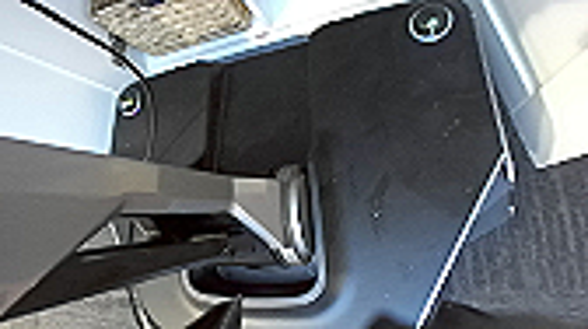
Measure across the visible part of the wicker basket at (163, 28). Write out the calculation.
Real size: about 30.3 cm
Edges: (110, 28), (243, 28)
Size in the image = 243 - 110 = 133 px
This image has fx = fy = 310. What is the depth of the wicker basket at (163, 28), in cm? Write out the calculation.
Depth = focal length * real size / size in the image = 310 * 30.3 / 133 = 70.6 cm
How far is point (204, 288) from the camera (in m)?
0.444
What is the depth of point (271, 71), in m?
0.559
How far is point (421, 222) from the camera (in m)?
0.371
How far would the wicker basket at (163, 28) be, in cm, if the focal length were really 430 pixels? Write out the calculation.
Depth = focal length * real size / size in the image = 430 * 30.3 / 133 = 98.0 cm
